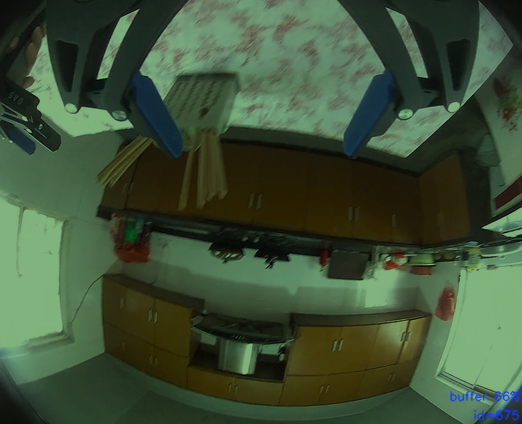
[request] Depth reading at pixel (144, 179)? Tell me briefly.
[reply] Approximately 5.1 feet.
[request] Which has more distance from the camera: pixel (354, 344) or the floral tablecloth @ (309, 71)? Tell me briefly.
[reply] Probably pixel (354, 344).
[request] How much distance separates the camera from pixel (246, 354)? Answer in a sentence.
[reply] The depth is 4.8 feet.
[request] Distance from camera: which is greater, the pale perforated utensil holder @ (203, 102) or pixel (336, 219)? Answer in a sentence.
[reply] Pixel (336, 219) is farther.
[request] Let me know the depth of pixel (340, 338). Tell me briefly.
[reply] Maybe 4.6 feet.
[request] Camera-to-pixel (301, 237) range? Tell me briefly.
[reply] Somewhere near 4.7 feet.
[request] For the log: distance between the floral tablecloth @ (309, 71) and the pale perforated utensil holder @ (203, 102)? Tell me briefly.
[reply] ~0.6 feet
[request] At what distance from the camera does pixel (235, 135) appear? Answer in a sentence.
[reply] The depth is 5.2 feet.
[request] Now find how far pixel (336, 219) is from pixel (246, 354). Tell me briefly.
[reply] Approximately 4.6 feet.
